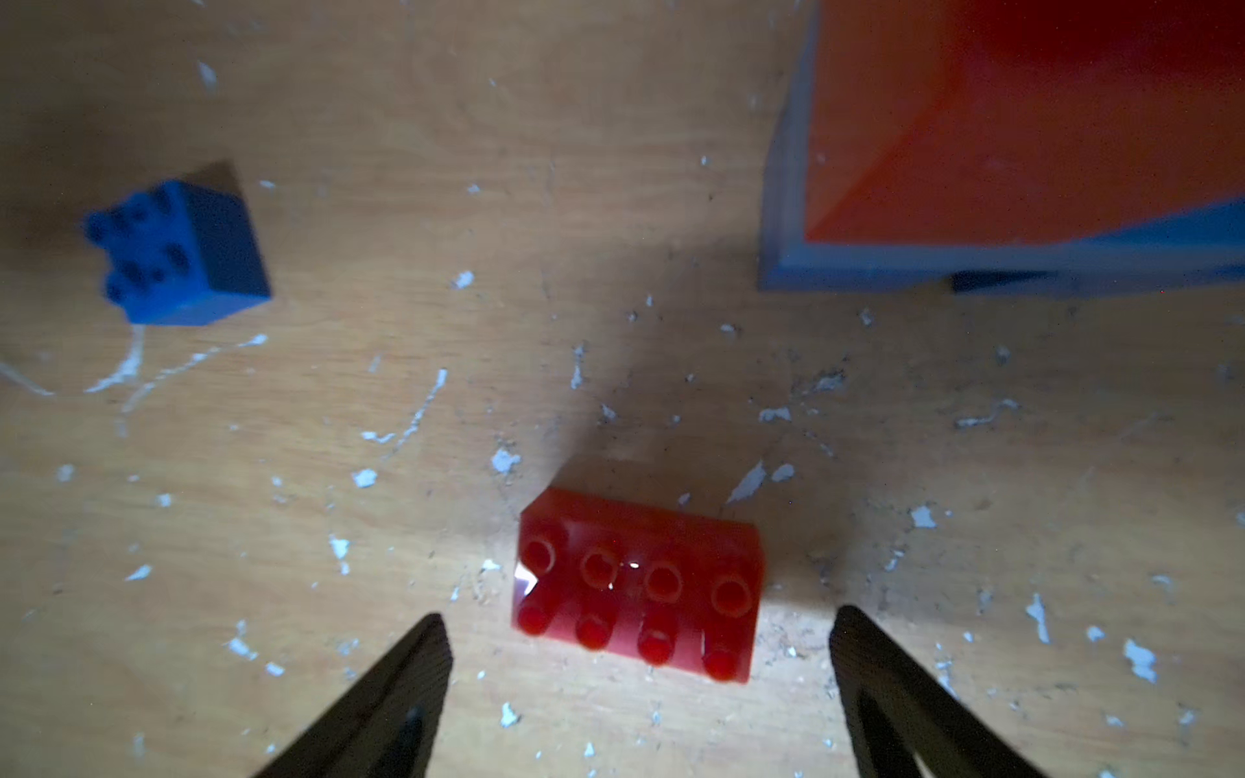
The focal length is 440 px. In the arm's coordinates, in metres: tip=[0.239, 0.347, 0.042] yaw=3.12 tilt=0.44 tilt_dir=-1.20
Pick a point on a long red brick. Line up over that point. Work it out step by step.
Long red brick: at (640, 585)
Going straight down, the gripper lands at: (643, 597)
Offset right in the picture: about -0.001 m
Offset up in the picture: about 0.003 m
Picture right, in the arm's axes = (cos(yaw), sin(yaw)) = (cos(3.12), sin(3.12)) = (-1.000, 0.022)
Picture up, in the arm's axes = (-sin(yaw), cos(yaw)) = (-0.022, -1.000)
Move = offset right * picture right + offset up * picture up = -0.001 * (-1.000, 0.022) + 0.003 * (-0.022, -1.000) = (0.001, -0.003) m
New position = tip + move = (0.239, 0.347) + (0.001, -0.003) = (0.240, 0.344) m
Length of the move = sqrt(0.001^2 + (-0.003)^2) = 0.003 m
Lined up already (within 0.02 m)? 0.003 < 0.02, so yes
